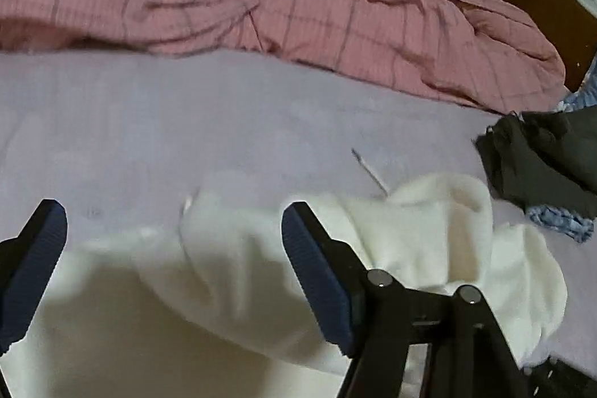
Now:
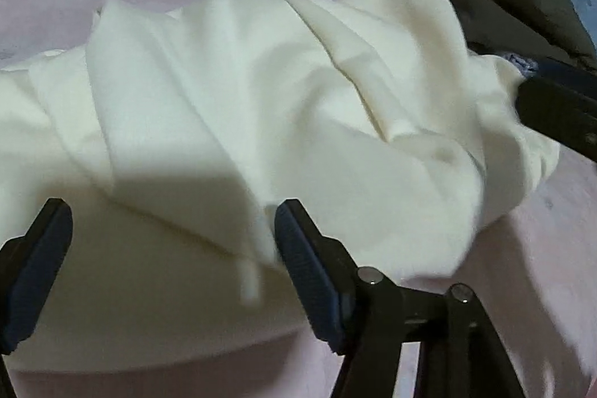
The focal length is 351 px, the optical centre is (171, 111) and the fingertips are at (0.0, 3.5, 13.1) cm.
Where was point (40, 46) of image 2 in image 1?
[130, 211]
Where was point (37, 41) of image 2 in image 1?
[126, 204]
